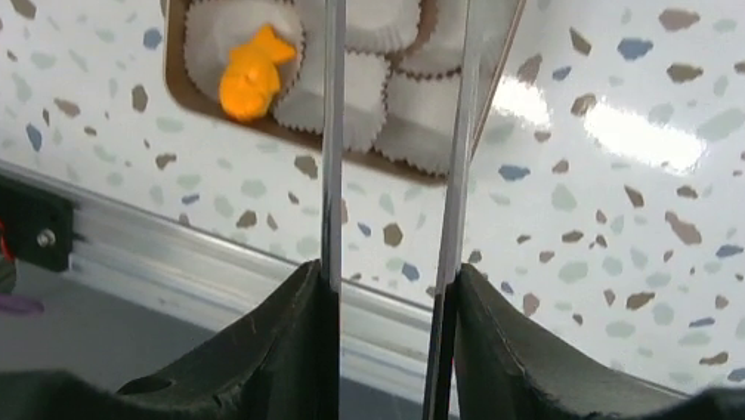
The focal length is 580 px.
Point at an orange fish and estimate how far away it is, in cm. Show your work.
Position in the image: (250, 86)
Edge pixels: (232, 116), (274, 31)
Size in the image = √((274 - 232)² + (116 - 31)²) = 95 px
Physical size ≈ 6.0 cm
Depth = focal length · physical size / size in the image = 580 · 6.0 / 95 = 36.6 cm
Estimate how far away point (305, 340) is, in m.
0.109
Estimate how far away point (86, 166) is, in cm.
44.2
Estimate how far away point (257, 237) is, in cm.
44.1
